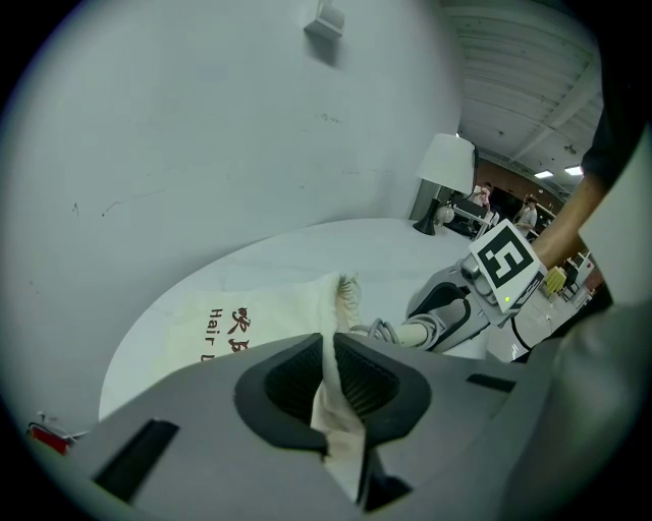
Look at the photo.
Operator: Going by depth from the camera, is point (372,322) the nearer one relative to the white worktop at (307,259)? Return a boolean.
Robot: True
